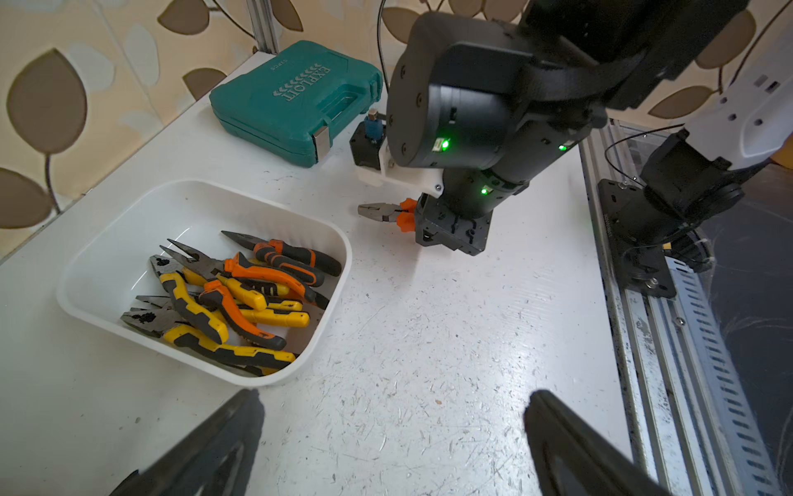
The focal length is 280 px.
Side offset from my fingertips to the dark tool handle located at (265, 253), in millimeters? left 145 mm
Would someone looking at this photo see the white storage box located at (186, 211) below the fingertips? no
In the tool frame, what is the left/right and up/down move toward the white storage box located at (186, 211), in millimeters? left 264 mm and down 33 mm
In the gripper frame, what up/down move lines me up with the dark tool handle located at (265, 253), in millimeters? down 60 mm
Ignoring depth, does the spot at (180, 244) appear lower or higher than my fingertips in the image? higher
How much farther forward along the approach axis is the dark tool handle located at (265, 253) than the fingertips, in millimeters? around 210 mm
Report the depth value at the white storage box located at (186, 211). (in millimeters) around 348 mm
